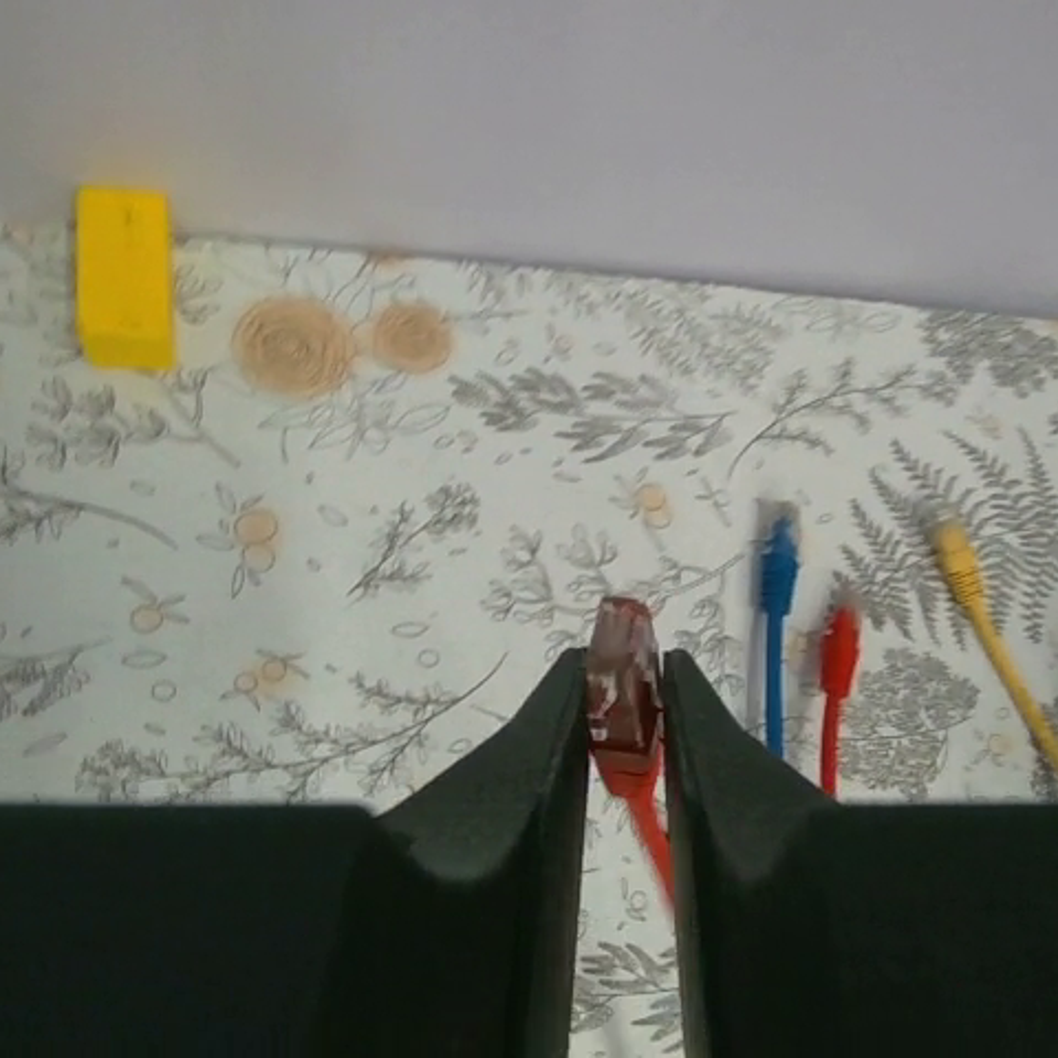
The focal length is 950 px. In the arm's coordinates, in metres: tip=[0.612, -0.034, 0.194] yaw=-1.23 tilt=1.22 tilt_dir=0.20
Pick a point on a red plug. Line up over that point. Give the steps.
Red plug: pixel (622, 668)
Spot straight below the gripper: (630, 658)
Gap right in the picture ≈ -0.006 m
Gap up in the picture ≈ -0.004 m
Picture right, in the arm's axes = (cos(yaw), sin(yaw)) = (cos(-1.23), sin(-1.23)) = (0.334, -0.942)
Picture up, in the arm's axes = (-sin(yaw), cos(yaw)) = (0.942, 0.334)
Move = gap right · picture right + gap up · picture up = -0.006 · (0.334, -0.942) + (-0.004) · (0.942, 0.334) = (-0.006, 0.004) m
Goal = tip + move = (0.612, -0.034) + (-0.006, 0.004) = (0.606, -0.030) m
Distance to move = √((-0.006)² + 0.004²) = 0.007 m
Lined up before moving (within 0.02 m)? 0.007 < 0.02, so yes
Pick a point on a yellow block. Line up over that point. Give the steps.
Yellow block: pixel (124, 274)
Spot straight below the gripper: (630, 658)
Gap right in the picture ≈ -0.112 m
Gap up in the picture ≈ 0.139 m
Picture right, in the arm's axes = (cos(yaw), sin(yaw)) = (cos(-1.23), sin(-1.23)) = (0.334, -0.942)
Picture up, in the arm's axes = (-sin(yaw), cos(yaw)) = (0.942, 0.334)
Move = gap right · picture right + gap up · picture up = -0.112 · (0.334, -0.942) + 0.139 · (0.942, 0.334) = (0.094, 0.152) m
Goal = tip + move = (0.612, -0.034) + (0.094, 0.152) = (0.706, 0.118) m
Distance to move = √(0.094² + 0.152²) = 0.179 m
Lined up before moving (within 0.02 m)? 0.179 ≥ 0.02, so no
